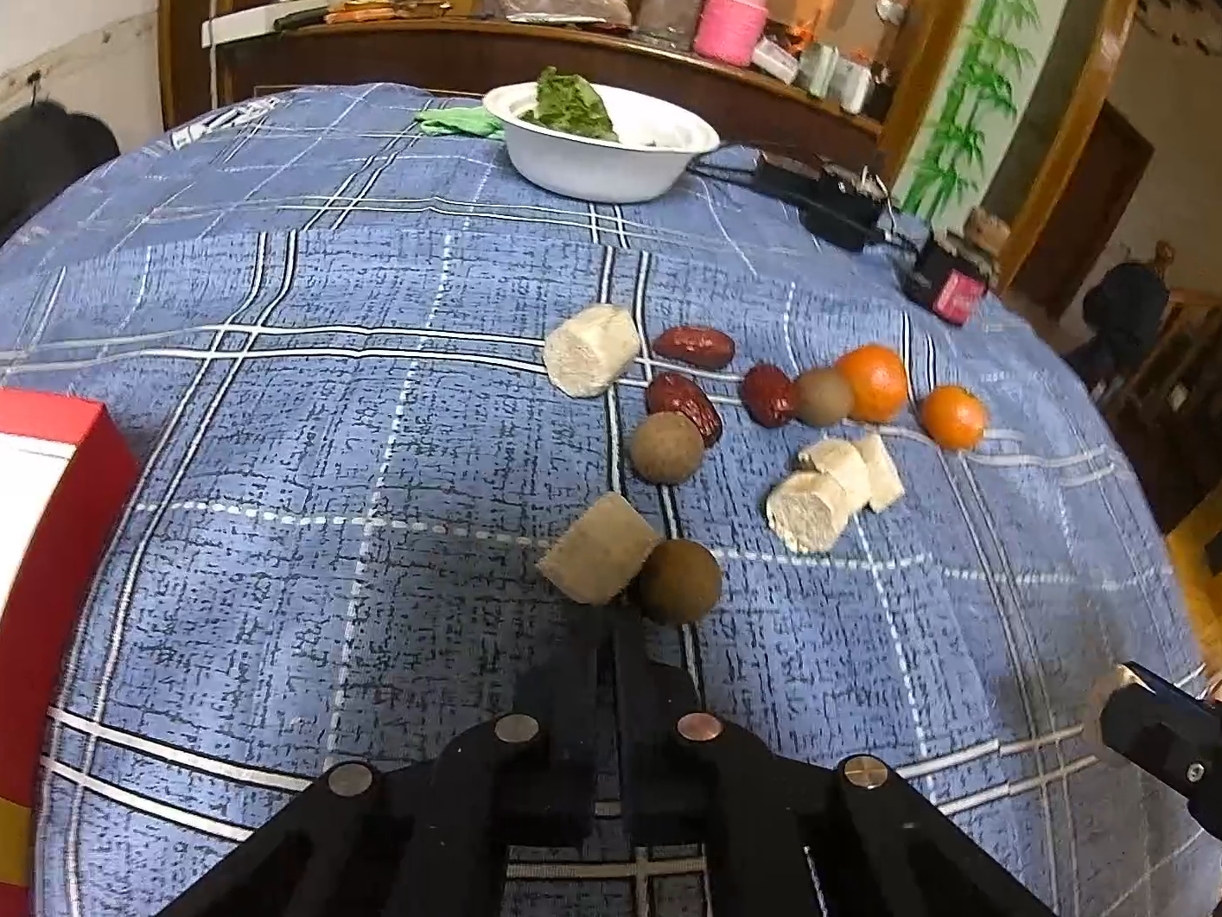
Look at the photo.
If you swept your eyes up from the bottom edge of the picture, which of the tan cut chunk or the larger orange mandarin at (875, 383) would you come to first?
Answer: the tan cut chunk
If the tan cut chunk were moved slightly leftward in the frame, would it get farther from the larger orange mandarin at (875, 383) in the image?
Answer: yes
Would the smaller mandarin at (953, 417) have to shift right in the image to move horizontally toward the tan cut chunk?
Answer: no
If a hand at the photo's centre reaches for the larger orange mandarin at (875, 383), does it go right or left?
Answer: right
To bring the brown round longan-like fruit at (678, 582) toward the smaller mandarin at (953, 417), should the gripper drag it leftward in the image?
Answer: no
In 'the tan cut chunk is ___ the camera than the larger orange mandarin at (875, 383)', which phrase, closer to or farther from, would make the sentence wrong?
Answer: farther from
